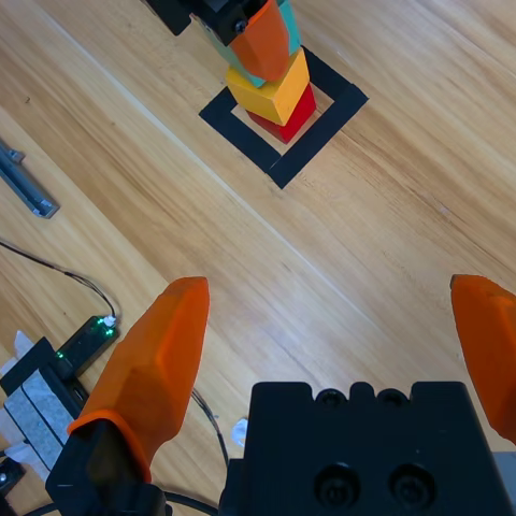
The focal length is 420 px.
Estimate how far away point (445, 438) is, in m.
0.073
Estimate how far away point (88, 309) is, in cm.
35.2
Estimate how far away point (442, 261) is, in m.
0.318
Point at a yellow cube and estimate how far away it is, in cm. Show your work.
Location: (274, 101)
Edges: (237, 101), (307, 82)
Size in pixels = √((307 − 237)² + (101 − 82)²) = 73 px
True size ≈ 5.2 cm
Depth = focal length × true size ÷ size in pixels = 420 × 5.2 ÷ 73 = 29.9 cm
